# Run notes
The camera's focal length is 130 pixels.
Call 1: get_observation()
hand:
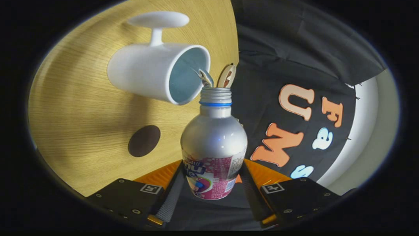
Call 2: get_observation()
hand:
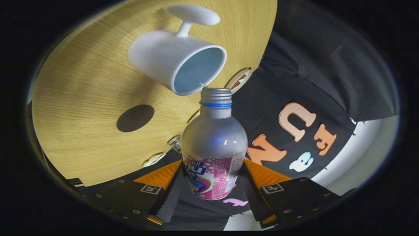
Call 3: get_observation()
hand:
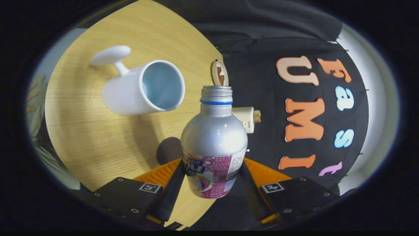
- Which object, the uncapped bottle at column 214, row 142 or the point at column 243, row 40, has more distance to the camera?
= point at column 243, row 40
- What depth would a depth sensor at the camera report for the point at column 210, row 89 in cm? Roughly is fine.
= 10
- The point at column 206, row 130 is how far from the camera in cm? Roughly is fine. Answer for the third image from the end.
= 10
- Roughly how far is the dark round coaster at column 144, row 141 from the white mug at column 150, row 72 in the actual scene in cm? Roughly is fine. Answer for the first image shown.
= 21
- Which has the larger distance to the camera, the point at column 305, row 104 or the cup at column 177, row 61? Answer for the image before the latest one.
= point at column 305, row 104
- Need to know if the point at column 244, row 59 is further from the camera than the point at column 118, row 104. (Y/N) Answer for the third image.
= Y
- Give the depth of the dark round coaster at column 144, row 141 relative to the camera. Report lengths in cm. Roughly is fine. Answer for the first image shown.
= 25
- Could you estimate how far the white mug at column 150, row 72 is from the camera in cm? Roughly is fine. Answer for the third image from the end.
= 9
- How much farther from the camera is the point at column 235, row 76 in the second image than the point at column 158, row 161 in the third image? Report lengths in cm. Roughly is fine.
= 28
